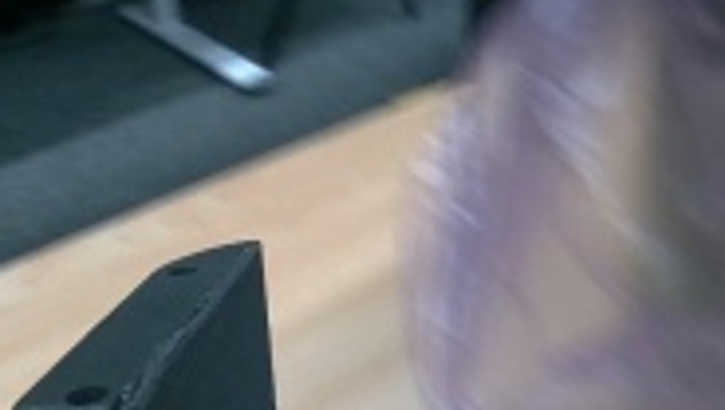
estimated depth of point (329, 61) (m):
1.959
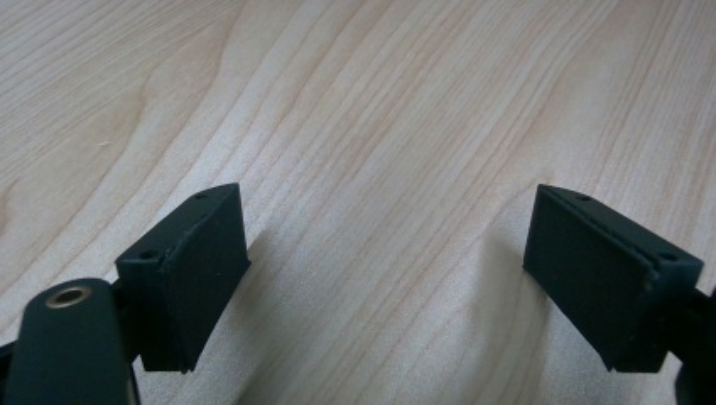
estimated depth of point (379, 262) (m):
0.103
